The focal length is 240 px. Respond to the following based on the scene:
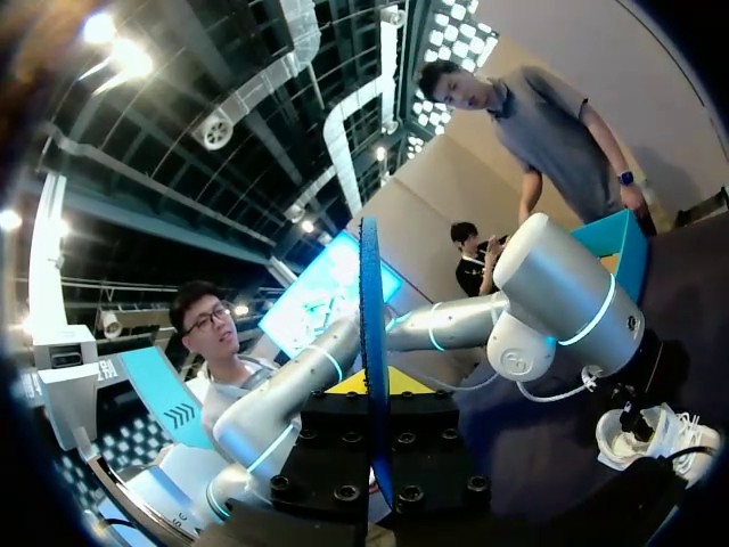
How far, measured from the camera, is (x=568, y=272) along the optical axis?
0.17 metres

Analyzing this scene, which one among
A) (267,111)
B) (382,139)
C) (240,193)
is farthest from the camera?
(382,139)

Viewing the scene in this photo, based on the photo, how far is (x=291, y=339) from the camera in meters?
1.74

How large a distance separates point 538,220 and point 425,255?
6.135ft

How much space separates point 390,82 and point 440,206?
5277mm

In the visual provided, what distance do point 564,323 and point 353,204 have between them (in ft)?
26.78

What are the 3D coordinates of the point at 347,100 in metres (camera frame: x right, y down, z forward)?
(-0.787, -4.329, 4.582)

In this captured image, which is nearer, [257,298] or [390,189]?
[390,189]

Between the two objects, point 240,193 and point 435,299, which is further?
point 240,193

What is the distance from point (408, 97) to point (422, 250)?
246.61 inches

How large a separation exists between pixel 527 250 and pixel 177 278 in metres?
7.25

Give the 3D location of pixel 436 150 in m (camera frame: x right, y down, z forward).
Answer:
(0.543, -1.246, 2.036)

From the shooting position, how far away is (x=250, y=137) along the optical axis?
435.5cm

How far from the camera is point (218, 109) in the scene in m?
2.82

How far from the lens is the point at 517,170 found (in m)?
1.86

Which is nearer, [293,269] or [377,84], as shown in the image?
[377,84]

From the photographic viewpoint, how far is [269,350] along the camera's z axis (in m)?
1.99

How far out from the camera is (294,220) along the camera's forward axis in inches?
271.24

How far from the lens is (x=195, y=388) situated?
1.94 m

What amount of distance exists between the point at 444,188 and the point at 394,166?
6449 millimetres

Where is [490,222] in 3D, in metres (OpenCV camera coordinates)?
(1.010, -0.527, 2.003)

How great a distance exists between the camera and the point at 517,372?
248mm

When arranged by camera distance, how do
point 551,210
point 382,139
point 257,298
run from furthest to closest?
1. point 257,298
2. point 382,139
3. point 551,210
